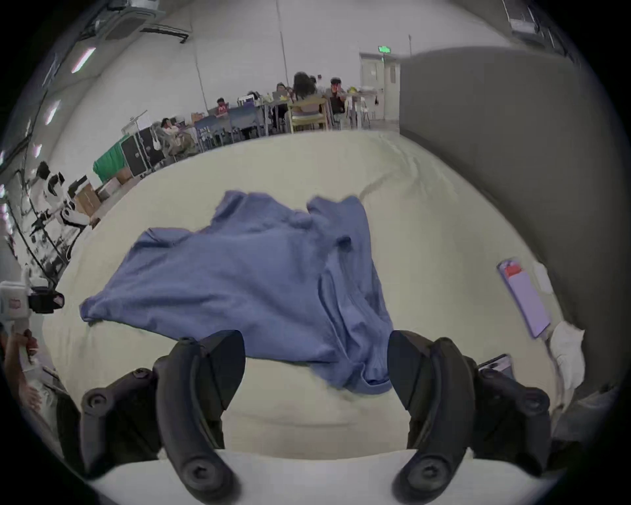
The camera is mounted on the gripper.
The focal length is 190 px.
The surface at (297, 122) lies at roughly 232.4 cm from the camera.
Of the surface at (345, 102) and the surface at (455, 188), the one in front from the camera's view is the surface at (455, 188).
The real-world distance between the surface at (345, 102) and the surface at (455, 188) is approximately 395.3 cm.
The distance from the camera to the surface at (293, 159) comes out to 63.4 cm.
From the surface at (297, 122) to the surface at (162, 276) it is 284.3 cm.
